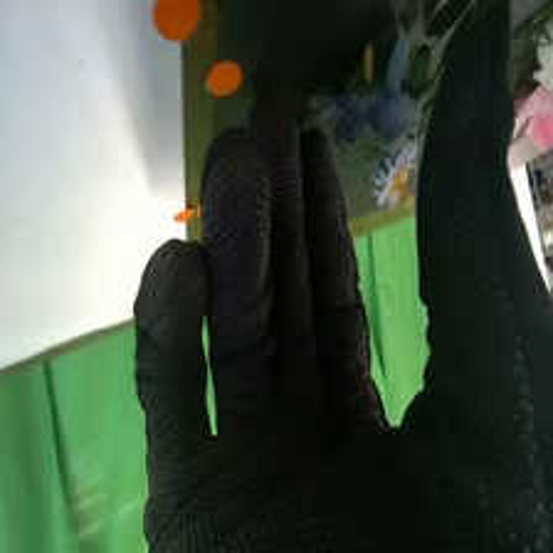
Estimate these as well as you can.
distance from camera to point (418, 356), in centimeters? It's about 134.3 cm away.
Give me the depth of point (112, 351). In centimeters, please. I'd estimate 109.2 cm.
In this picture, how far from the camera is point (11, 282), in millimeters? Roughly 165 mm from the viewpoint.
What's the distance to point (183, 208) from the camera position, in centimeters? 17.2 cm from the camera.
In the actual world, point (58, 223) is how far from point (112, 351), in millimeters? Looks like 1116 mm.
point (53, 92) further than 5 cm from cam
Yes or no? yes
